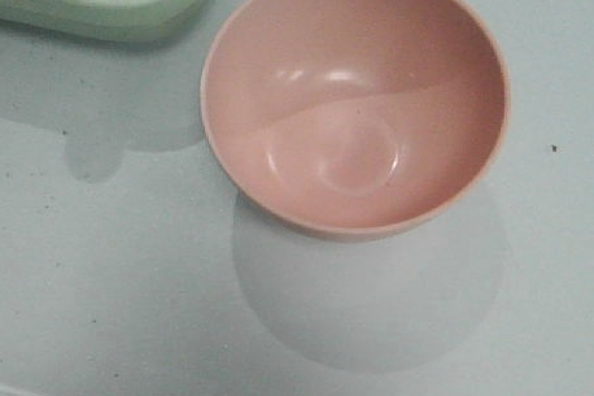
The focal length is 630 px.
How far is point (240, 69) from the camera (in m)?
0.30
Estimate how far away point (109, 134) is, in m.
0.34
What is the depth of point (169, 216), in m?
0.33
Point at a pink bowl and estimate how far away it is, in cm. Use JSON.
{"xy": [356, 101], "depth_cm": 32.7}
